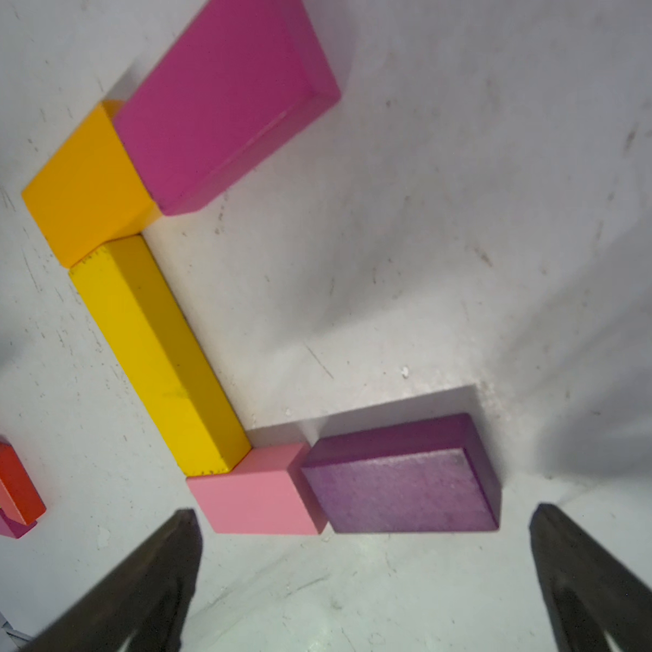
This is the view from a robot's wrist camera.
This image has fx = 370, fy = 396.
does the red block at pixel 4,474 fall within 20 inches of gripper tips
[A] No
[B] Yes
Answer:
[B]
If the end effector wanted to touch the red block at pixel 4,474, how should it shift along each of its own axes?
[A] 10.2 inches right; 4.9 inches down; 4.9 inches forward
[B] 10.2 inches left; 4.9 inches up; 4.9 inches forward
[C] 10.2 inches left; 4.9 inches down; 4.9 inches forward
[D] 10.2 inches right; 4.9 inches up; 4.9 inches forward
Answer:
[C]
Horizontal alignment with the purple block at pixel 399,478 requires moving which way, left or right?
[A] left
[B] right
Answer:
[B]
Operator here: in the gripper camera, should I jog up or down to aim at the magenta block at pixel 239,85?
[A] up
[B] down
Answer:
[A]
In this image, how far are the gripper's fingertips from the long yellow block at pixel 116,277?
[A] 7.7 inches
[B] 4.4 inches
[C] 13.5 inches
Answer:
[B]
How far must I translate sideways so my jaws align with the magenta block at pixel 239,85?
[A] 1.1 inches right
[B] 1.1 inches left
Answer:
[B]
